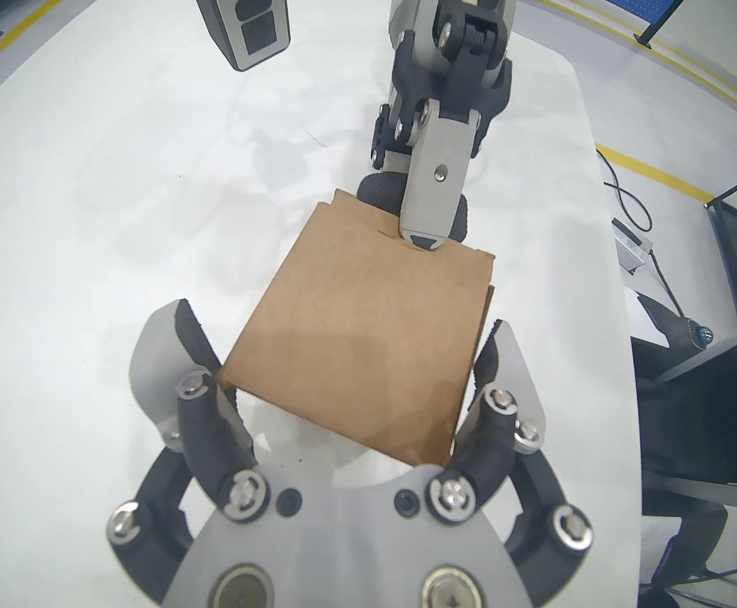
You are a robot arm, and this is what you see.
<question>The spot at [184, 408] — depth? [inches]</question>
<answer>about 3 inches</answer>
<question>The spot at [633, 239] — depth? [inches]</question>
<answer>about 39 inches</answer>
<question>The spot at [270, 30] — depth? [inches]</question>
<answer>about 5 inches</answer>
